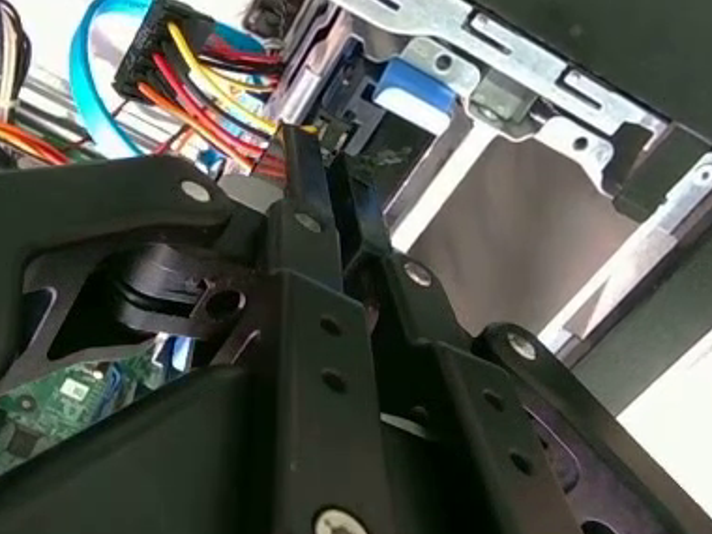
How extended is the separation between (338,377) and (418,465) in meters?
0.014

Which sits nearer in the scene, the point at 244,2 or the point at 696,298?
the point at 696,298

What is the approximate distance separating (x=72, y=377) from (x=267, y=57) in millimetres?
240

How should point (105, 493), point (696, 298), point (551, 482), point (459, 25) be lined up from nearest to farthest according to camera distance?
1. point (105, 493)
2. point (551, 482)
3. point (459, 25)
4. point (696, 298)

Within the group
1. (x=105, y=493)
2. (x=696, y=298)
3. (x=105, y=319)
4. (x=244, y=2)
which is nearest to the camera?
(x=105, y=493)

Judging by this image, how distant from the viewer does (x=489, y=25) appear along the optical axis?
0.466ft

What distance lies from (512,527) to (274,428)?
2.5 centimetres

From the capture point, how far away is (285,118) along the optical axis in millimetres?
177

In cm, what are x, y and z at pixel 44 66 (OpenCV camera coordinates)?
(-13.7, -8.8, 30.7)

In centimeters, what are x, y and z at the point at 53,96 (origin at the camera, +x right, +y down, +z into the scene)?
(-13.4, -7.6, 31.3)

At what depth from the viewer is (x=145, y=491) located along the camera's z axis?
66mm

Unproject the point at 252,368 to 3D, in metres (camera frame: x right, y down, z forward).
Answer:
(-0.013, 0.012, 0.089)

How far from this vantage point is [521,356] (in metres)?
0.119

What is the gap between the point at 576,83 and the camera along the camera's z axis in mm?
149

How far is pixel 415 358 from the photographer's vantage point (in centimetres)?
10.6

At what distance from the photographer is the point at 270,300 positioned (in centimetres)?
9.6

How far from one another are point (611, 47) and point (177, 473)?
0.368ft

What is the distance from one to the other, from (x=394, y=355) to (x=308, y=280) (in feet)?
0.066

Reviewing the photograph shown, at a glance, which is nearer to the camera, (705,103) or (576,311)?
(705,103)

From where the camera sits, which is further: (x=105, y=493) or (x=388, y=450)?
(x=388, y=450)

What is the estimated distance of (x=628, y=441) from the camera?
11.0 centimetres

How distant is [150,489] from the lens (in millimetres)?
67

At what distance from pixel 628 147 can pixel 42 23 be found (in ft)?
0.807
